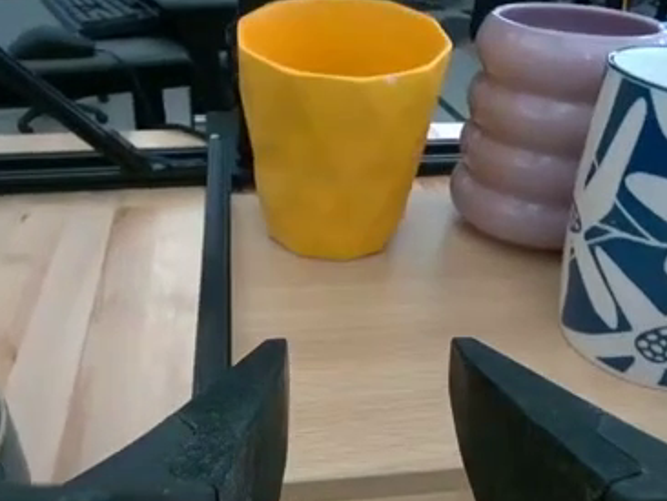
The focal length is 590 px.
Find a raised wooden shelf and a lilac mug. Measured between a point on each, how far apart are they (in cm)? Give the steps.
Raised wooden shelf: at (400, 356), depth ≈ 23.3 cm
Lilac mug: at (542, 119), depth ≈ 25.9 cm
Gap in the image plane ≈ 12.0 cm
Depth gap = 25.9 − 23.3 = 2.6 cm
Straight-line distance = √(gap in the image plane² + depth gap²) = √(12.0² + 2.6²) = 12.3 cm
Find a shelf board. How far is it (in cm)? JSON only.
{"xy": [352, 337], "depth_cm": 24.1}
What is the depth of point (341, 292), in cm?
26.7
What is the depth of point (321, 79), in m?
0.21
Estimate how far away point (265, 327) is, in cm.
24.4
